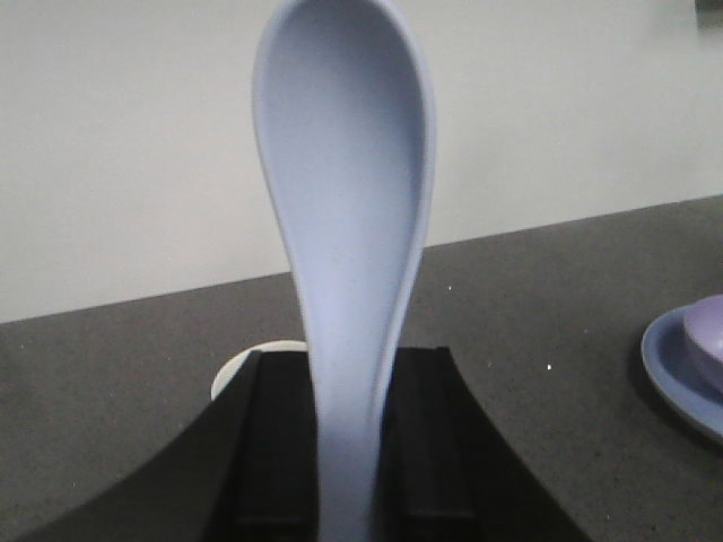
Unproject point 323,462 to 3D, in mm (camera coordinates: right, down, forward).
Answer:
(-4, 36, 94)

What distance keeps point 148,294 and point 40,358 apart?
0.497 feet

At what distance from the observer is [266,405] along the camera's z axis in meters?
0.09

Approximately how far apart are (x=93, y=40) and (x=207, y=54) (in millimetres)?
121

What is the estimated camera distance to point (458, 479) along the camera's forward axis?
0.08 m

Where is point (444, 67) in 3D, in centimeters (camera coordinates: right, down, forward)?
(12.5, -23.0, 71.4)

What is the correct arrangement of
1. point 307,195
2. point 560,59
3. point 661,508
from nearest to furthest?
1. point 307,195
2. point 661,508
3. point 560,59

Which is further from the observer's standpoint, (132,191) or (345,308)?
(132,191)

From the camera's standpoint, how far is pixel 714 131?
2.766 feet

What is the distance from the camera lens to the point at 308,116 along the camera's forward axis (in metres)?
0.12

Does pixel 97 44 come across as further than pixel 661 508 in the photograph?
Yes

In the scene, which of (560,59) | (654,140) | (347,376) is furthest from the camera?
(654,140)

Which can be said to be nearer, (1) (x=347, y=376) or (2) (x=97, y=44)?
(1) (x=347, y=376)

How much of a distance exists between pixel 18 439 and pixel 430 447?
0.58 m

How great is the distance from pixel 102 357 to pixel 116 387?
0.06 m

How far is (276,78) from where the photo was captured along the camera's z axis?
10.6cm

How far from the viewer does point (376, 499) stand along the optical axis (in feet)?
0.31

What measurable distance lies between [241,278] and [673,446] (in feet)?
1.76

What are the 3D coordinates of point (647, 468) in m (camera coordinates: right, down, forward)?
(0.243, 0.178, 0.453)

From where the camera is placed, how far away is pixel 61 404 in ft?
1.91

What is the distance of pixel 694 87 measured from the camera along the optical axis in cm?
80.3

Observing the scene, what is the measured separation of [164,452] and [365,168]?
0.224 ft

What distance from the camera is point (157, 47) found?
637mm
